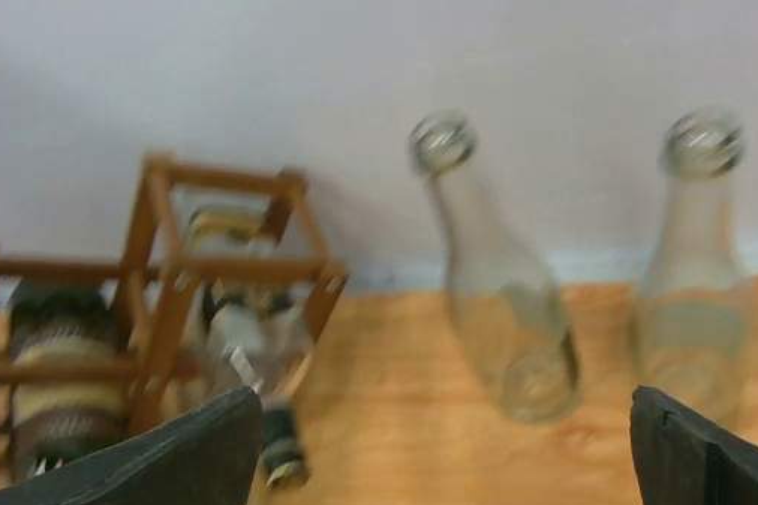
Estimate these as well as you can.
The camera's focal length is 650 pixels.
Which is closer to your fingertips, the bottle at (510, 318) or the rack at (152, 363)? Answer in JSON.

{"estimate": "bottle"}

